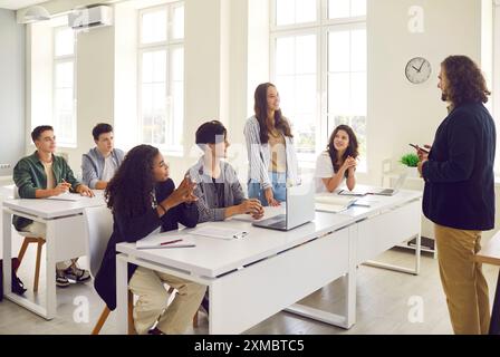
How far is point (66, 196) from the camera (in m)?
3.408
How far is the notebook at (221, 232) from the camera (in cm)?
233.0
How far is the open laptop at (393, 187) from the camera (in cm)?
366.4
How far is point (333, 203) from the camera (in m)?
3.145
